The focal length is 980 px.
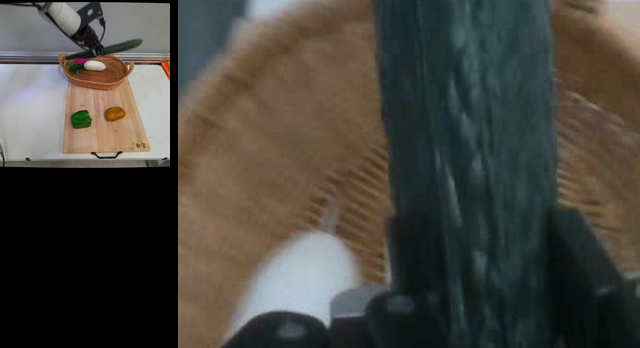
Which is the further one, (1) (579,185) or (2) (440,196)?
(1) (579,185)

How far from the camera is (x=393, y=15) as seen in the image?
16.5 centimetres

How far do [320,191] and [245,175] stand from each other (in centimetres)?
3.7

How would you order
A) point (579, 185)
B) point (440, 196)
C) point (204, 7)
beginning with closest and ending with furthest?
point (440, 196) < point (579, 185) < point (204, 7)

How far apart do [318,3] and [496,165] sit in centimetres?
29.8

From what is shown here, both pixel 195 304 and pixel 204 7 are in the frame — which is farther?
pixel 204 7

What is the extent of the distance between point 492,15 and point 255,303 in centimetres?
31.4

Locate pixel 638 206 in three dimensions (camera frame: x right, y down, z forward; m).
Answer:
(0.097, 0.013, 0.433)

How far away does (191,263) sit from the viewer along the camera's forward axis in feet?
1.533

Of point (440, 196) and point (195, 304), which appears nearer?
point (440, 196)

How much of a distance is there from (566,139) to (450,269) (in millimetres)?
307

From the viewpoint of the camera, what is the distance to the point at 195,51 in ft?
2.129

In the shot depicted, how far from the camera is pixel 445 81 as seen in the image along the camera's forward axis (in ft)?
0.522

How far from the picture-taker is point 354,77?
473mm

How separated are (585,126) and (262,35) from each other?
15.2cm

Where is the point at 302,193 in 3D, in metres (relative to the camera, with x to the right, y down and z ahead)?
(-0.052, 0.010, 0.482)

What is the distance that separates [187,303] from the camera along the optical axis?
1.526ft

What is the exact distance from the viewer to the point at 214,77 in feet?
1.486

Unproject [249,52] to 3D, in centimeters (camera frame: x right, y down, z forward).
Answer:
(-7.4, -5.6, 45.1)

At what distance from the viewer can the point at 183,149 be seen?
0.458 m

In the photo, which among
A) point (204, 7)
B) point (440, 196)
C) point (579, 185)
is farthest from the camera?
point (204, 7)

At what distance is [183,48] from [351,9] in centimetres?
22.2

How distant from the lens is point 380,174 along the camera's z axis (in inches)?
18.72
